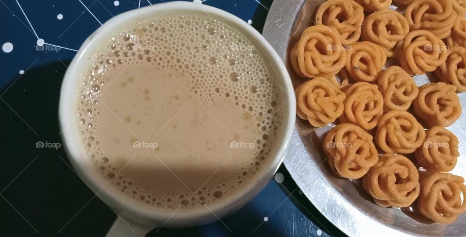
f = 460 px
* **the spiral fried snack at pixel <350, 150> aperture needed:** 2.8 centimetres
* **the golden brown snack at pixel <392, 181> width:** 2.8 centimetres
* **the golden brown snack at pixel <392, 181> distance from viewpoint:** 22.4 centimetres
